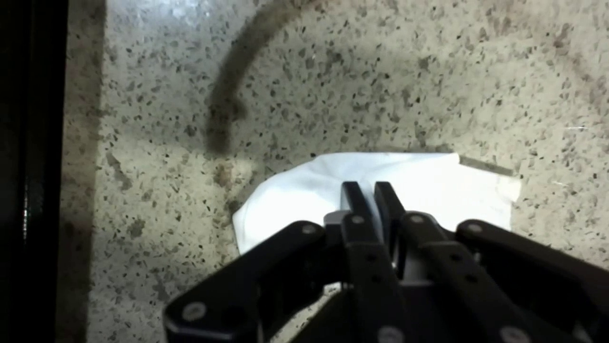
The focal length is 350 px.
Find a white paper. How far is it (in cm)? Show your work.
Pixel: (295, 200)
Endpoints: (239, 208), (520, 182)
Size in pixels = √((520 - 239)² + (208 - 182)²) = 282 px
Actual size ≈ 15.9 cm
Distance = focal length · actual size / size in pixels = 350 · 15.9 / 282 = 19.7 cm
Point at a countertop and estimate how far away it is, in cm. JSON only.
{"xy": [157, 95], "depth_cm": 19.0}
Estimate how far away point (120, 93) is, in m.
0.189
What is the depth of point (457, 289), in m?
0.085
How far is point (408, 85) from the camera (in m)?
0.191
